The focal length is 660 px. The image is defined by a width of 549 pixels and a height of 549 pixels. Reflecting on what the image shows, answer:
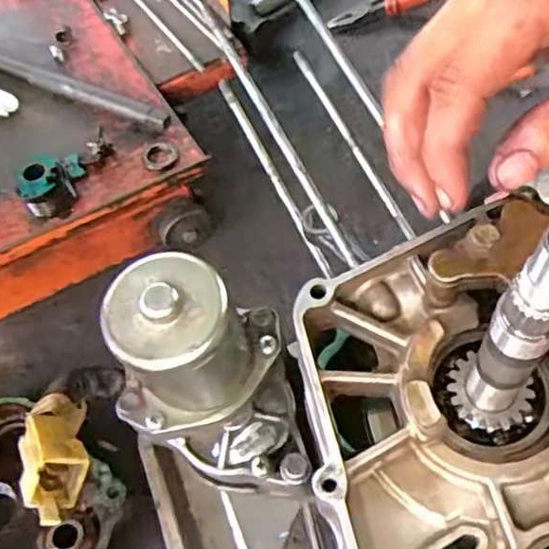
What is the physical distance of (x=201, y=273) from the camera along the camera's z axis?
0.26 metres

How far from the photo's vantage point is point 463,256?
232 millimetres

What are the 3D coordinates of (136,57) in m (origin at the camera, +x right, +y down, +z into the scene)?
(-0.117, -0.187, 0.595)

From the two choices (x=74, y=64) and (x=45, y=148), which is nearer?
(x=45, y=148)

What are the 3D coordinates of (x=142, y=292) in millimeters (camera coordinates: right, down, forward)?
(-50, 8, 256)

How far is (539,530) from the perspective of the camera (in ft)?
0.70

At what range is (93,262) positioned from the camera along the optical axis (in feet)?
2.07

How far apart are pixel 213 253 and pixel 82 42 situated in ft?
0.72

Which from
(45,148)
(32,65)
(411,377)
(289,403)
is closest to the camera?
(411,377)

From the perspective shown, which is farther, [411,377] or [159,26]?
[159,26]

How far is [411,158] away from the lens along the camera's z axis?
0.809ft

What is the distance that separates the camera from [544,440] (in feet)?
0.75

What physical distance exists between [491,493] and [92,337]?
0.47 meters

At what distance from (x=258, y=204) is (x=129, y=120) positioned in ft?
0.60

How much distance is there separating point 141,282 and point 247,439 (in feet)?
0.30

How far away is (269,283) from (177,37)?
23.5 centimetres

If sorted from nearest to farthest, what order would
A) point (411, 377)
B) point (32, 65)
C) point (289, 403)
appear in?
1. point (411, 377)
2. point (289, 403)
3. point (32, 65)

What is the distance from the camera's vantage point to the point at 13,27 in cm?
62.1

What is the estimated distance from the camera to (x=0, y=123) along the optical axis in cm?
54.7

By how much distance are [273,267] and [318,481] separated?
437mm

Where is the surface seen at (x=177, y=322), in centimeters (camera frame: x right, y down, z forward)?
(-3.6, 1.8, 24.8)

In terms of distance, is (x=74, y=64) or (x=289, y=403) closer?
(x=289, y=403)

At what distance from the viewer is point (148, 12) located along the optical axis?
2.035ft
